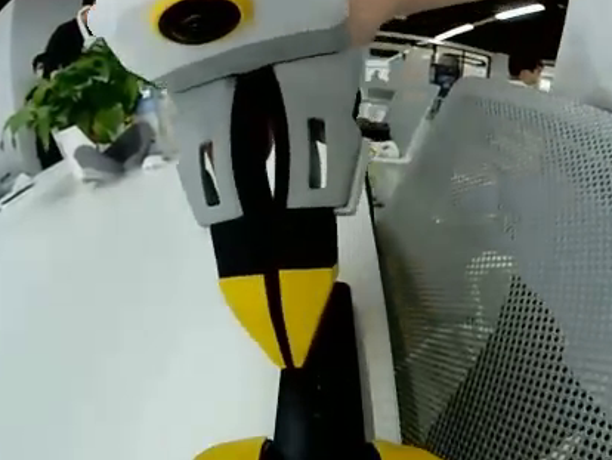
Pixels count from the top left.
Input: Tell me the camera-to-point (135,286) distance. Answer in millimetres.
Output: 220 millimeters.
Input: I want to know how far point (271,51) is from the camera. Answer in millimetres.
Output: 94 millimeters.
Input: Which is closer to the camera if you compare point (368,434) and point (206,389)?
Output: Point (368,434).
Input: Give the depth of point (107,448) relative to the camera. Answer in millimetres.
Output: 103 millimeters.
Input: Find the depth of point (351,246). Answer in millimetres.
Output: 257 millimeters.
